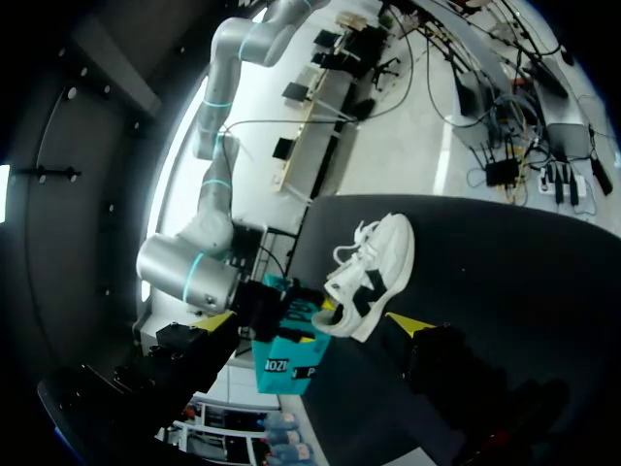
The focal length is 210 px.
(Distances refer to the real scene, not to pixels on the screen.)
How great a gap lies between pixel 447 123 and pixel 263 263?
123.56 inches

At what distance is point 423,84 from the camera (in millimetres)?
1403

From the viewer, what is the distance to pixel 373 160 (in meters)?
2.066

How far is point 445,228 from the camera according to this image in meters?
0.299

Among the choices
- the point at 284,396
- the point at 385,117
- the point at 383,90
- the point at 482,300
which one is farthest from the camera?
the point at 284,396

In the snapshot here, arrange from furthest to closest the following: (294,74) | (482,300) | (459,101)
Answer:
(294,74)
(459,101)
(482,300)

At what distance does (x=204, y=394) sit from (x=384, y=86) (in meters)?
4.995

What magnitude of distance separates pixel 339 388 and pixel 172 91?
12.621 feet

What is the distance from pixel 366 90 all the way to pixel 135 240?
4487 mm

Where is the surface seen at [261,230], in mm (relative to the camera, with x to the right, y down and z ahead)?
(-705, -109, 2855)

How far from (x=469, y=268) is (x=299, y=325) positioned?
434mm

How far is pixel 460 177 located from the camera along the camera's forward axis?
99.6 centimetres

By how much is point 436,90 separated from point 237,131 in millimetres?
2800

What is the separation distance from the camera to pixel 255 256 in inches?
114.99

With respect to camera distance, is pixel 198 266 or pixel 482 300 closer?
pixel 482 300

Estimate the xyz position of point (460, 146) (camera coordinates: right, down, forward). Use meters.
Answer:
(1.008, -0.622, 1.008)

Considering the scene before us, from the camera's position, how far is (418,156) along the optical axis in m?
1.410

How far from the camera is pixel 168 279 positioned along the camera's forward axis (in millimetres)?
279

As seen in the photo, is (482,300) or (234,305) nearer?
(482,300)

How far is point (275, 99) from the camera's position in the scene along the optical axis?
282.4 centimetres

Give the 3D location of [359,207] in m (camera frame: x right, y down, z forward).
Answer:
(0.146, -0.093, 0.601)

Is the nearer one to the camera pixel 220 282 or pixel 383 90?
pixel 220 282

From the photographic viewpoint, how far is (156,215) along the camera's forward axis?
2424 millimetres
